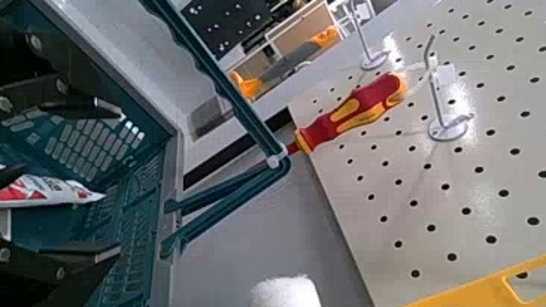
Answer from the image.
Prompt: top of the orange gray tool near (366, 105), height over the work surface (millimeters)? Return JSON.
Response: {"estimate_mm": 125}

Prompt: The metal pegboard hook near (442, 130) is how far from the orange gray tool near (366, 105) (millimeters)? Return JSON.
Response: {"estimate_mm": 101}

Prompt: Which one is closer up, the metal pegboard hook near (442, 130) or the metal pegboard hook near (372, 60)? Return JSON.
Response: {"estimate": "metal pegboard hook near (442, 130)"}

